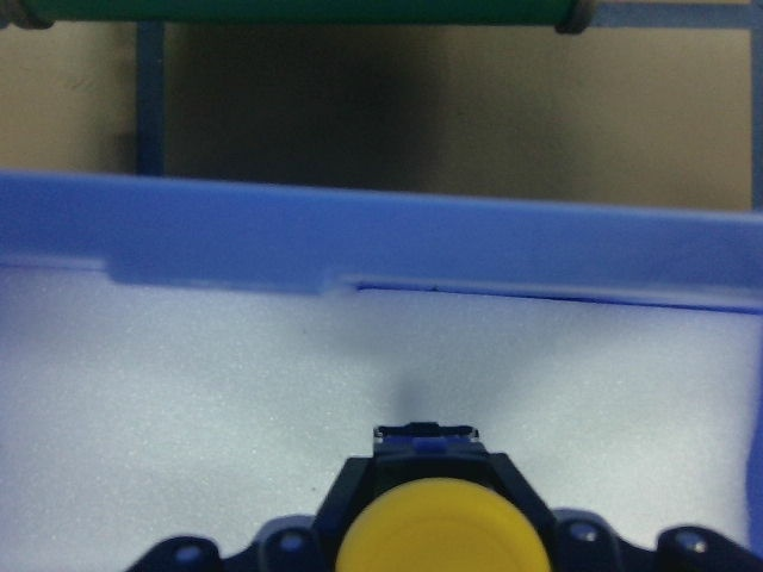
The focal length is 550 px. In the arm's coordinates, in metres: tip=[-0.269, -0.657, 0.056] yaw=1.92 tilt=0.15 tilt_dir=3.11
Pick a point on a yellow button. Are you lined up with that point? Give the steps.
Yellow button: at (430, 524)
Where the gripper would land: (425, 486)
Gap right in the image ≈ -0.005 m
Gap up in the image ≈ 0.010 m, ignoring height (the point only appears below the landing spot because of the viewpoint)
Image right, in the arm's axes = (cos(yaw), sin(yaw)) = (cos(1.92), sin(1.92)) = (-0.342, 0.940)
Image up, in the arm's axes = (-sin(yaw), cos(yaw)) = (-0.940, -0.342)
Move = gap right × image right + gap up × image up = -0.005 × (-0.342, 0.940) + 0.010 × (-0.940, -0.342) = (-0.008, -0.008) m
Target = tip + move = (-0.269, -0.657) + (-0.008, -0.008) = (-0.277, -0.665) m
Distance to move = √((-0.008)² + (-0.008)²) = 0.011 m
Lined up (within 0.02 m)? 0.011 < 0.02, so yes
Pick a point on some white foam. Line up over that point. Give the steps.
White foam: at (165, 411)
Where the gripper would land: (425, 486)
Gap right in the image ≈ -0.085 m
Gap up in the image ≈ 0.017 m
Image right, in the arm's axes = (cos(yaw), sin(yaw)) = (cos(1.92), sin(1.92)) = (-0.342, 0.940)
Image up, in the arm's axes = (-sin(yaw), cos(yaw)) = (-0.940, -0.342)
Move = gap right × image right + gap up × image up = -0.085 × (-0.342, 0.940) + 0.017 × (-0.940, -0.342) = (0.013, -0.086) m
Target = tip + move = (-0.269, -0.657) + (0.013, -0.086) = (-0.256, -0.743) m
Distance to move = √(0.013² + (-0.086)²) = 0.087 m
Lined up to begin with (within 0.02 m)? 0.087 ≥ 0.02, so no
